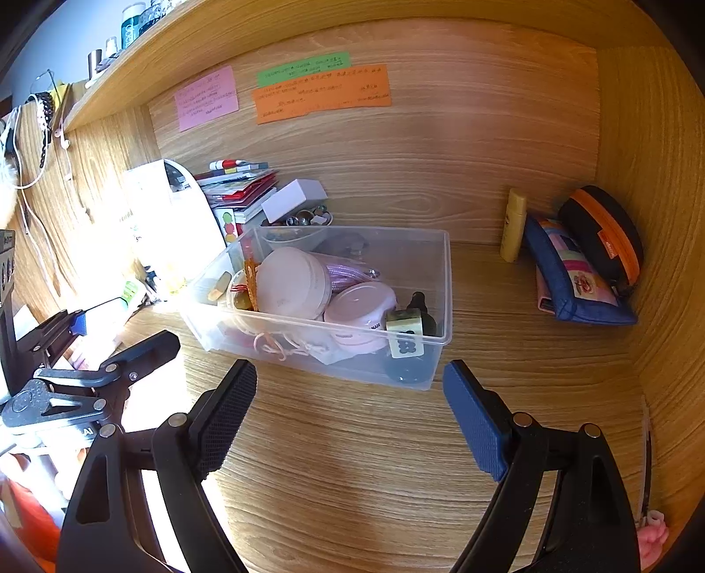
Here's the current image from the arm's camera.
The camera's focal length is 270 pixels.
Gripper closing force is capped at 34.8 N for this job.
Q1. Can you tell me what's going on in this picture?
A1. Black gripper fingers reach toward a clear plastic bin of small items on a wooden desk, with pouches to the right and a stack of books and papers behind it.

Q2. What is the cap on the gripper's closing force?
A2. The closing force is capped at 34.8 N.

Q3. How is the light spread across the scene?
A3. Very bright and washed out on the left, softer elsewhere

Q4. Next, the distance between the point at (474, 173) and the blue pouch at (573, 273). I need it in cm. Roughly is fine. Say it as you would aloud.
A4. nineteen centimetres

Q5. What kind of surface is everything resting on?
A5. A wood-grain desk or shelf surface

